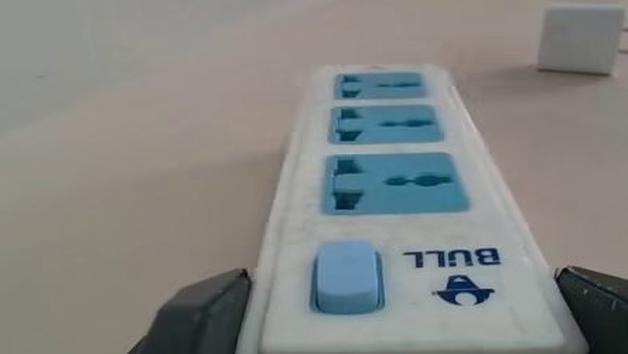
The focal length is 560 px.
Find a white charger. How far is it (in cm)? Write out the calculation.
Location: (579, 38)
Endpoints: (542, 34), (618, 41)
Apparent span = sqrt((618 - 542)^2 + (41 - 34)^2) = 76 px
True span ≈ 4.3 cm
Depth = focal length * true span / apparent span = 560 * 4.3 / 76 = 31.7 cm
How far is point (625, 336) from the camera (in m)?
0.078
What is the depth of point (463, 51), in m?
0.383
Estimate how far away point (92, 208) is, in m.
0.204
